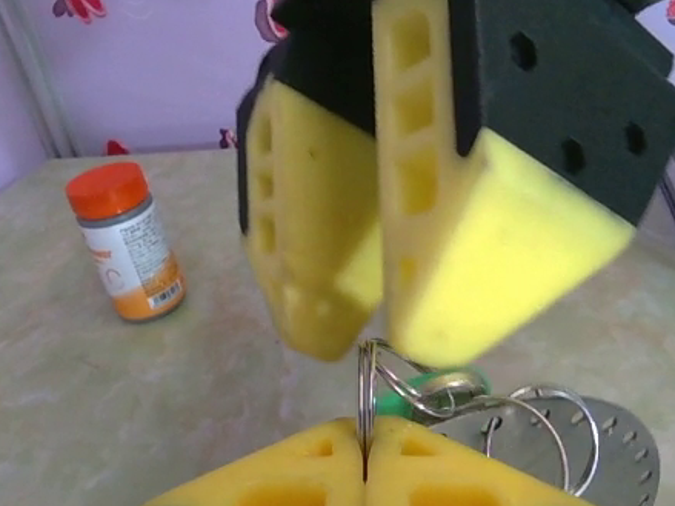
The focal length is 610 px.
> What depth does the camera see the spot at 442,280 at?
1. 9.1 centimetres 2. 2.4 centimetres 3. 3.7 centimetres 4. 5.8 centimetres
1
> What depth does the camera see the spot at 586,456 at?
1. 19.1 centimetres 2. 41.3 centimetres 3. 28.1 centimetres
1
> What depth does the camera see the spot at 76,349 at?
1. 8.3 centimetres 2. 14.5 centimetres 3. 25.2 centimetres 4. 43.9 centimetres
4
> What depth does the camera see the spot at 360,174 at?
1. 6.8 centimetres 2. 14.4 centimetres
2
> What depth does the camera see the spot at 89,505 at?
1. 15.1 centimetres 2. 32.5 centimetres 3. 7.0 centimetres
2
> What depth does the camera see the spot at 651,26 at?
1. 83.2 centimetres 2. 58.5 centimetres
2
